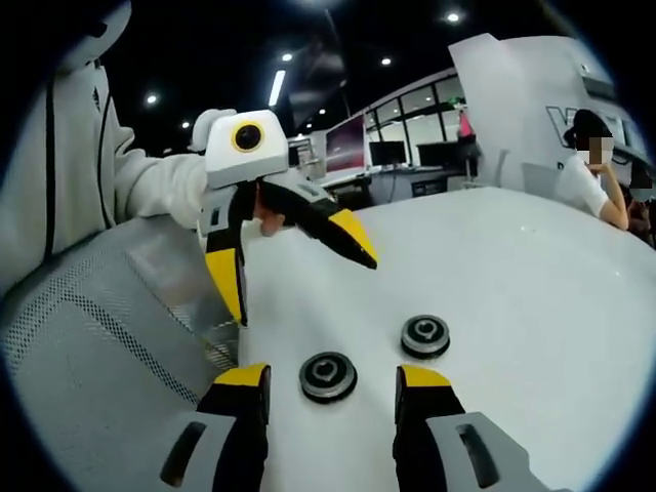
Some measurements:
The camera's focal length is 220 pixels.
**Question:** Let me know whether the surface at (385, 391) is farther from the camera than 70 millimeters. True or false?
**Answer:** True

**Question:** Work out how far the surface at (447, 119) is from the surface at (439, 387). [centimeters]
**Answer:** About 380.3 centimeters

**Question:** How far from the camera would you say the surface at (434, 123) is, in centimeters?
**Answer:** About 280.1 centimeters

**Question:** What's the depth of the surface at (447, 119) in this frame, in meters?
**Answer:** About 2.523 meters

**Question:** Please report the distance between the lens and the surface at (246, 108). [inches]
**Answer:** About 121.7 inches

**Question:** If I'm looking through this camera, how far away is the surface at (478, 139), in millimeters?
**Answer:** About 1668 millimeters

